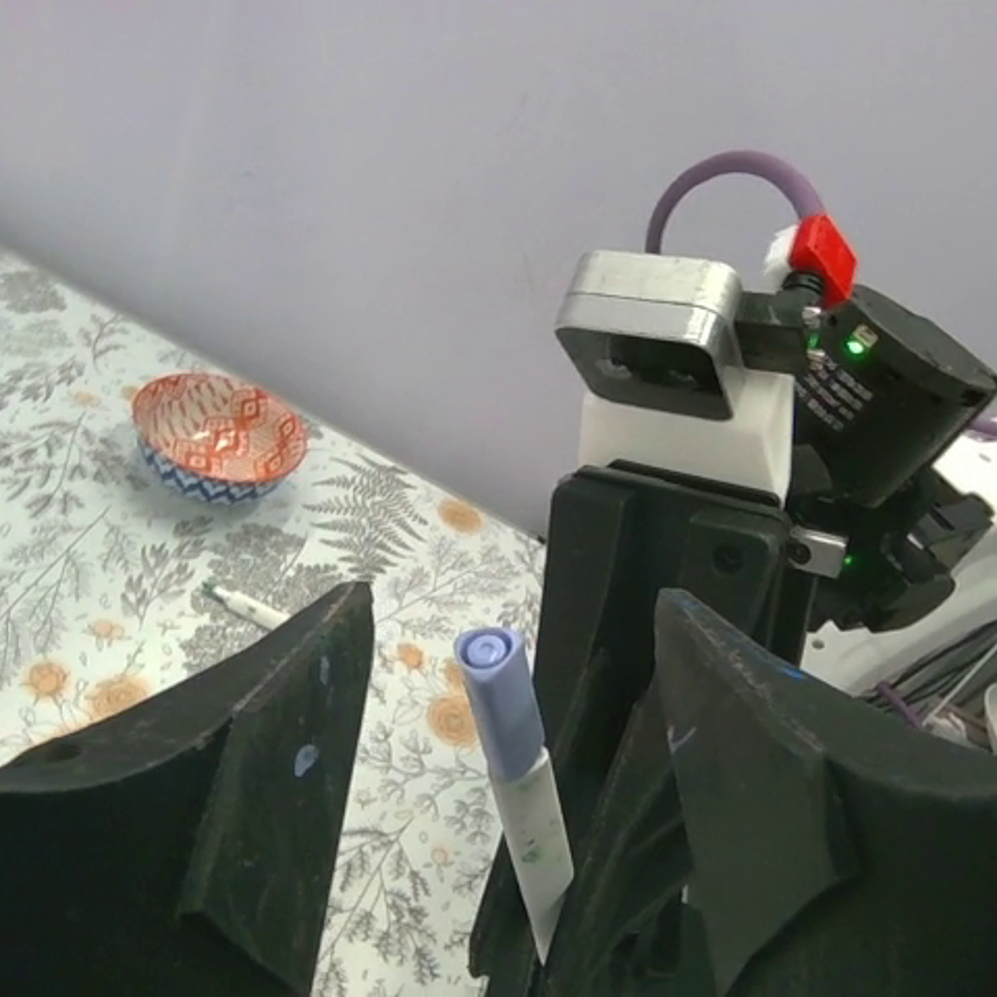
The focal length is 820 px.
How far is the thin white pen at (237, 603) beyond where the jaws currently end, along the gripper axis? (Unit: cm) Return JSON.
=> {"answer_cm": 20.3}
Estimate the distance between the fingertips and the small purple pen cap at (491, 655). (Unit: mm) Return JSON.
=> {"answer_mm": 12}
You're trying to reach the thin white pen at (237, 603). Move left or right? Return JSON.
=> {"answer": "left"}
